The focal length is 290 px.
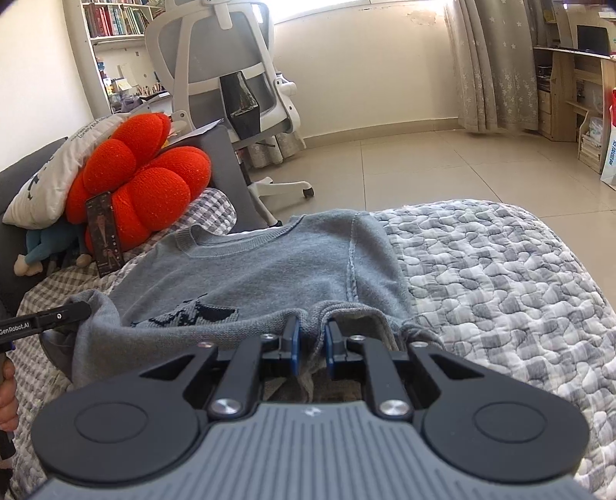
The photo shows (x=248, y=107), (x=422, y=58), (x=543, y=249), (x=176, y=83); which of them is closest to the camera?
(x=543, y=249)

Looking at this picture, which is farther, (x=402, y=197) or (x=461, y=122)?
(x=461, y=122)

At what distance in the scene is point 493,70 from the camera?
52.69 inches

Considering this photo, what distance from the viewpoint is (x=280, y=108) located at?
102.3 cm

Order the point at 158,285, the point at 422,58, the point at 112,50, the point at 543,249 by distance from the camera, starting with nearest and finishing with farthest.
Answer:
1. the point at 543,249
2. the point at 158,285
3. the point at 112,50
4. the point at 422,58

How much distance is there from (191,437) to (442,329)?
0.203 meters

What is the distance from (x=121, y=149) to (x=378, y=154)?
5.058 feet

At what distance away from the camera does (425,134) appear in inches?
73.00

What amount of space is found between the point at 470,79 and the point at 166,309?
2052 millimetres

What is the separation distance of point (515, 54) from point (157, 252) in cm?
227.7

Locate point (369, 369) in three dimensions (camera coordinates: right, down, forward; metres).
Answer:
(0.016, 0.031, 0.073)

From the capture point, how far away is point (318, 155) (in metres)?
1.925

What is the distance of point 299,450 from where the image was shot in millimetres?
43

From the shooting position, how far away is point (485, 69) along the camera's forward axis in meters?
1.326

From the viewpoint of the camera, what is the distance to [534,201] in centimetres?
93.6

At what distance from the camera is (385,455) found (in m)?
0.041

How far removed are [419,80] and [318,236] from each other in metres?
2.004

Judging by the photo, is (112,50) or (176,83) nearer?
(176,83)

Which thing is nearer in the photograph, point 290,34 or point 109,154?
point 109,154

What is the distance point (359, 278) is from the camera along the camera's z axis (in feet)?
0.822

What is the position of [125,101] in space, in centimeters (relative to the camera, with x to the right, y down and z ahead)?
(-90.6, -75.4, 103.8)

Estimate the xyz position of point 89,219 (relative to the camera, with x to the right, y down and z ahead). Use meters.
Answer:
(-0.443, -0.071, 0.444)

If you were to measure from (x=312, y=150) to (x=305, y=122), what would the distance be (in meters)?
0.245
